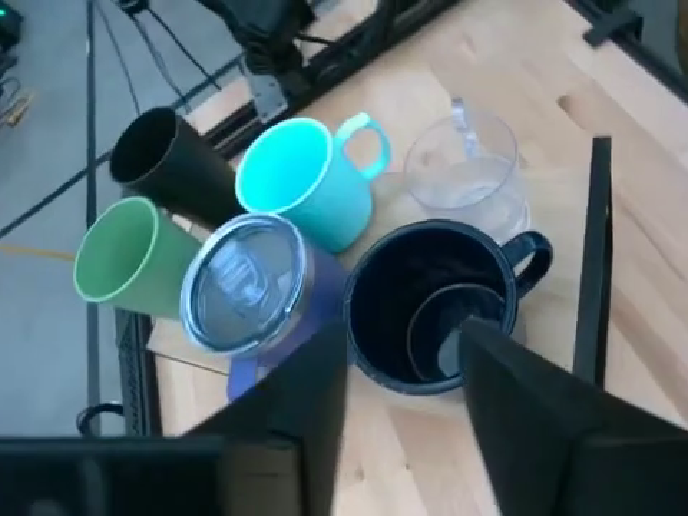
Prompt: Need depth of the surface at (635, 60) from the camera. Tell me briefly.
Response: The distance between the lens and the surface at (635, 60) is 507 millimeters.

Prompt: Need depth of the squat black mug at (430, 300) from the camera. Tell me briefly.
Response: The distance between the lens and the squat black mug at (430, 300) is 325 millimeters.

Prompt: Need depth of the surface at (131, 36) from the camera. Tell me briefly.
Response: The distance between the lens and the surface at (131, 36) is 3386 millimeters.

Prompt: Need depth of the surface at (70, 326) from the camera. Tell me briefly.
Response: The distance between the lens and the surface at (70, 326) is 2264 millimeters.

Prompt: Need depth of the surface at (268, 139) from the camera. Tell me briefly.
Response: The distance between the lens and the surface at (268, 139) is 373 millimeters.

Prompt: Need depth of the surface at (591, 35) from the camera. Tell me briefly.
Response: The distance between the lens and the surface at (591, 35) is 541 millimeters.

